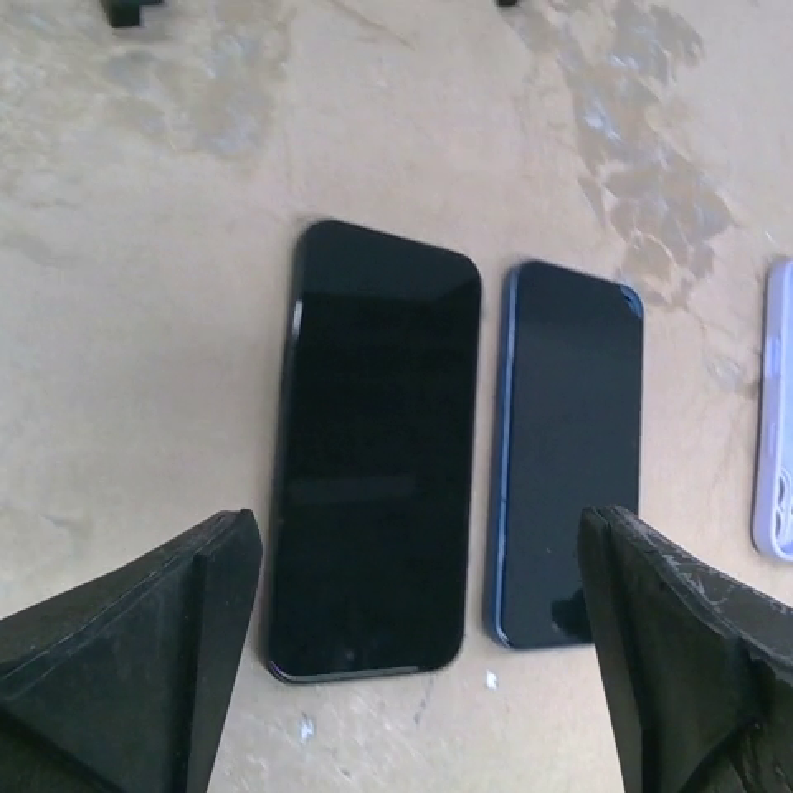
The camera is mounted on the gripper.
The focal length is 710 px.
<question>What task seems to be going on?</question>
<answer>The gripper seems to be reaching toward items laid out on a surface, perhaps to pick one up.</answer>
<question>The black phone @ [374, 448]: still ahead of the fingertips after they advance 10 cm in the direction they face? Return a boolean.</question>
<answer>false</answer>
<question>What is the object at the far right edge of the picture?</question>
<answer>It looks like a light purple phone case, only partly in view.</answer>
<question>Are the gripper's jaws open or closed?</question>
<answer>The jaws are open, with a wide gap between them.</answer>
